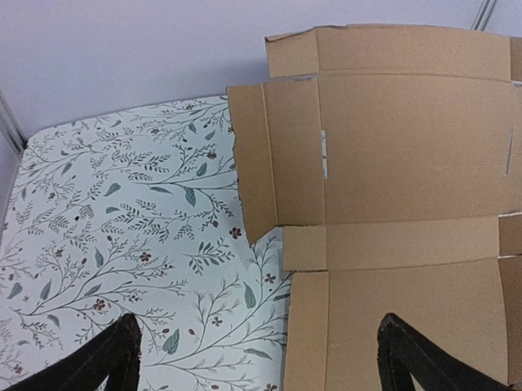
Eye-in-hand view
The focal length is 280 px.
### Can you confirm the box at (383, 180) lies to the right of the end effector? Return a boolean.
True

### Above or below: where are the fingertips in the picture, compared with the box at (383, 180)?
Below

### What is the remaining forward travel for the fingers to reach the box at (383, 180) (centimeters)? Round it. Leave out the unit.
22

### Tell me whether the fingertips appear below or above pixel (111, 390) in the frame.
Above

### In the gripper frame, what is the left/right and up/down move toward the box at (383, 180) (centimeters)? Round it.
14 to the right, then 3 down

